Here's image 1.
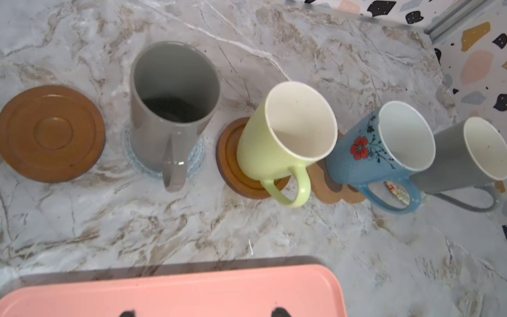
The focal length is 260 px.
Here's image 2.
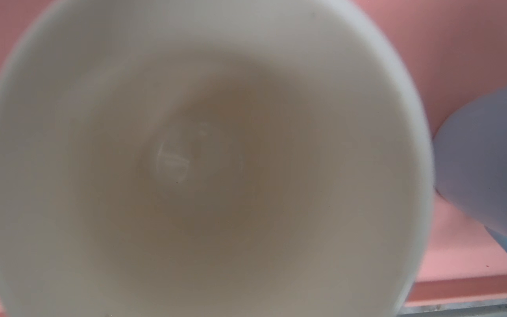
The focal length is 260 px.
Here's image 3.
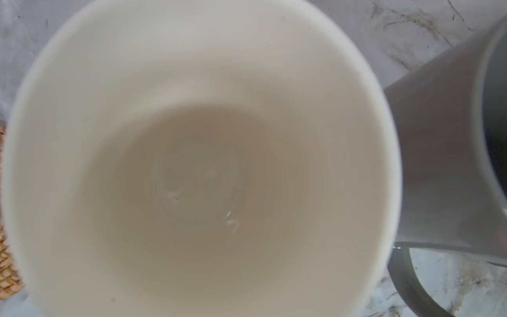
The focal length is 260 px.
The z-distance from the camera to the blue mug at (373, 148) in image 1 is 33.2 centimetres.
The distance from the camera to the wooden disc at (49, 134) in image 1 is 26.1 centimetres.
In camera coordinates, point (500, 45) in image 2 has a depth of 17.8 centimetres.
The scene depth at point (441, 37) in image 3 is 25.6 centimetres.
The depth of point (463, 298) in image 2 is 17.8 centimetres.
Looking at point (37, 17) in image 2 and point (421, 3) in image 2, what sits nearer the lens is point (37, 17) in image 2.
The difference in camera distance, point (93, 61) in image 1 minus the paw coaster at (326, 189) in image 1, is -8.6 centimetres.
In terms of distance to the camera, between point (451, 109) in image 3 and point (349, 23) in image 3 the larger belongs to point (349, 23) in image 3.
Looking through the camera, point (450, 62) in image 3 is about 10.2 centimetres away.
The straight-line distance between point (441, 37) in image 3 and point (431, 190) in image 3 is 20.7 centimetres.
